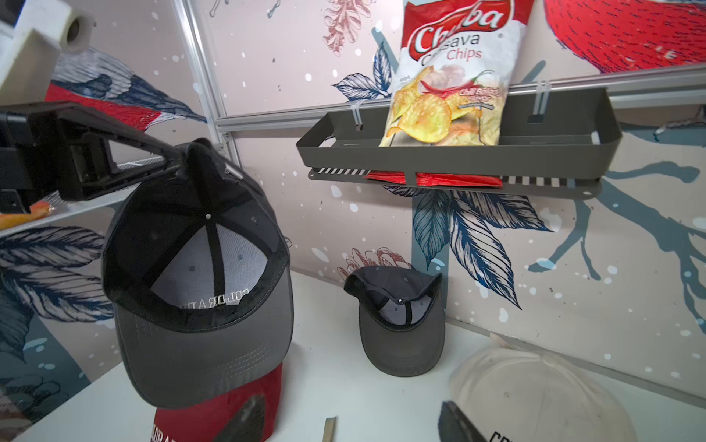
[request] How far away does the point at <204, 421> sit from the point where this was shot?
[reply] The camera is 34.0cm from the point at <204, 421>.
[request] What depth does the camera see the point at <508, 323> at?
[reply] About 51.9cm from the camera.
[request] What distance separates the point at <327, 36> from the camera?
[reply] Estimated at 49.5cm.
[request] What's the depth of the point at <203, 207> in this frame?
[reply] Looks like 28.5cm.
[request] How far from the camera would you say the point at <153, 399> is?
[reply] Estimated at 25.7cm.
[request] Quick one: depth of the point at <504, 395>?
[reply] Estimated at 32.1cm.
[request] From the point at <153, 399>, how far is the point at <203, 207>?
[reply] Roughly 19.3cm.
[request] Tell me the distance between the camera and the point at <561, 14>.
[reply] Around 33.0cm.
